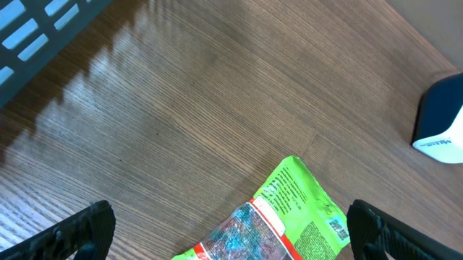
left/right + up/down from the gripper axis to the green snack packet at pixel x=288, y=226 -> 6.3 cm to the right and 13.7 cm down.
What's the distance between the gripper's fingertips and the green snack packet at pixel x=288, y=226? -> ~18.9 cm.
